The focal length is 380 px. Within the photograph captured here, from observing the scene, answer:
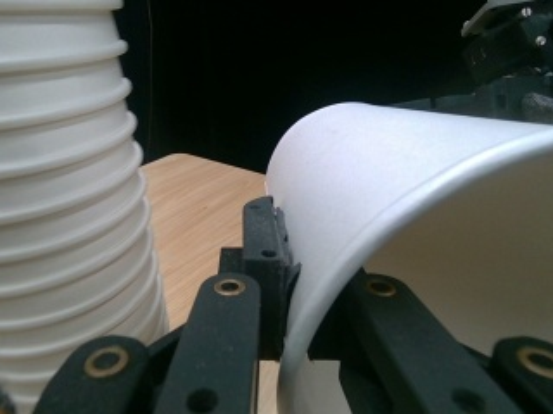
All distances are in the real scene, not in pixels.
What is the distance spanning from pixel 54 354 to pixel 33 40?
11.1 cm

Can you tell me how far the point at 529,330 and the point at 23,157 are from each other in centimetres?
18.9

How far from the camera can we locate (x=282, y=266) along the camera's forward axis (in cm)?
7.9

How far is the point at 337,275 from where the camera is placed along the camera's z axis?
7.0 centimetres

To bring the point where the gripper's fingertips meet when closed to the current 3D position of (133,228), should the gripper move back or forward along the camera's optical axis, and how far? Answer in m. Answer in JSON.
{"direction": "forward", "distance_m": 0.035}

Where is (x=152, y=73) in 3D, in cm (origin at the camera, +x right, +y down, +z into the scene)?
(-46.6, -50.4, 136.4)

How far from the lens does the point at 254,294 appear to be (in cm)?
7.1

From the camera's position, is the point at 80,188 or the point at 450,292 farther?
the point at 450,292

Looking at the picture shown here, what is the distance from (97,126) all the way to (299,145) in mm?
75

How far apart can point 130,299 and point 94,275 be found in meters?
0.025

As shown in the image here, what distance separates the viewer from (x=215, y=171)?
1.962 feet

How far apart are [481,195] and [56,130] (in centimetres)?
14.8

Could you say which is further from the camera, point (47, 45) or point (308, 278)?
point (47, 45)

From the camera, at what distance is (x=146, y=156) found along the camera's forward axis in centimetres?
150.1

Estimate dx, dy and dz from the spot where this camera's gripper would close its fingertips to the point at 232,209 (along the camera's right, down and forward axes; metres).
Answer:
(-0.058, -0.003, 0.375)

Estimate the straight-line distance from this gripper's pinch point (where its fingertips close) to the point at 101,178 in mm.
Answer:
64

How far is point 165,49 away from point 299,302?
146.8cm

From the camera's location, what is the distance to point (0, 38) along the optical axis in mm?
93

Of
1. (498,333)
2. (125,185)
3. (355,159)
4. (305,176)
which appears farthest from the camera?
(498,333)

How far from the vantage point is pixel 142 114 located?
1.417 metres

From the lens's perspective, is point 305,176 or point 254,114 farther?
point 254,114

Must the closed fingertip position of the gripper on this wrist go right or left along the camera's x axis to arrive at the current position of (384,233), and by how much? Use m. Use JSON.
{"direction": "right", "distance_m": 0.019}

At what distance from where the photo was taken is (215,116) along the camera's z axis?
4.915 ft

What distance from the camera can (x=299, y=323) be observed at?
72 mm

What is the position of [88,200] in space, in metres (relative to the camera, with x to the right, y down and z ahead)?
(-0.064, -0.002, 0.121)

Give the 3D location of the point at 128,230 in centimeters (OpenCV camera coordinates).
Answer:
(-5.9, 0.9, 14.4)

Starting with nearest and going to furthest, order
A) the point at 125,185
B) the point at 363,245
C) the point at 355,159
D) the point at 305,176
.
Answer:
the point at 363,245 < the point at 355,159 < the point at 305,176 < the point at 125,185
